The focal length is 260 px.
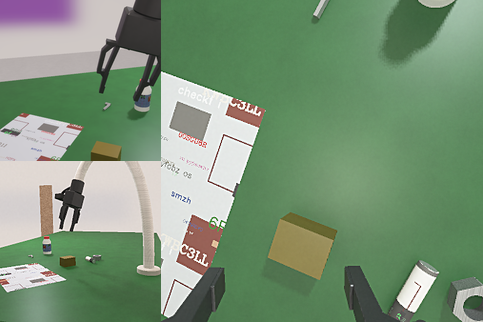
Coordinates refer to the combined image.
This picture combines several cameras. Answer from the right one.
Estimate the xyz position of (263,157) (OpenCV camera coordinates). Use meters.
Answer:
(-0.070, -0.004, 0.310)

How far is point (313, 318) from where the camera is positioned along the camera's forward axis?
11.79 inches

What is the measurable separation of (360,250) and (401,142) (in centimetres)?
12.5

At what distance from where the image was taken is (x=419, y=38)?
28.3cm

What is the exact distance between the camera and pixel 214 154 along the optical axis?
12.61 inches

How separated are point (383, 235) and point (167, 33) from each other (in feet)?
1.182

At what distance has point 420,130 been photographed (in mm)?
283

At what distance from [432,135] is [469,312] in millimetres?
180

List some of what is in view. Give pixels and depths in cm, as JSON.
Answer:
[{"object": "hex key", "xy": [324, 2], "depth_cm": 29.2}, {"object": "nut", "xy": [478, 313], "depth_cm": 26.4}, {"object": "block", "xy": [302, 244], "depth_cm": 26.3}, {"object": "battery", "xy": [412, 291], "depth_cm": 26.3}]

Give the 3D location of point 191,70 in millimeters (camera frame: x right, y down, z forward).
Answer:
(-164, -113, 326)

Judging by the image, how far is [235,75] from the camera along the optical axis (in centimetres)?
31.6

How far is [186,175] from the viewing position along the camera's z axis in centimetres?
32.6

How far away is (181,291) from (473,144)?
38.4 centimetres

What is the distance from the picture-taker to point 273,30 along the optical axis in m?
0.309

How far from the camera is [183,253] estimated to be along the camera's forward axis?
327mm
